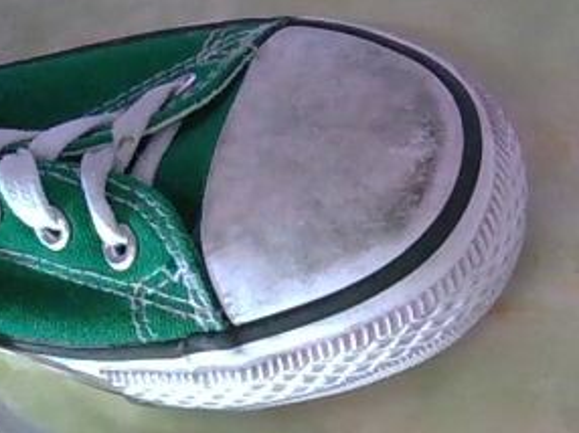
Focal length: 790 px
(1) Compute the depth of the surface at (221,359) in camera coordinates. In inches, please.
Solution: 6.2
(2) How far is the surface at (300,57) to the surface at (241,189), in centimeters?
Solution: 3.3
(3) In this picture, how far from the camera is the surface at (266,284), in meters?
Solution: 0.150
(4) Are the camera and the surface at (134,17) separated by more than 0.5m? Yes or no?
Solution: No
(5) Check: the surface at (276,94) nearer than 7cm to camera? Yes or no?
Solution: No
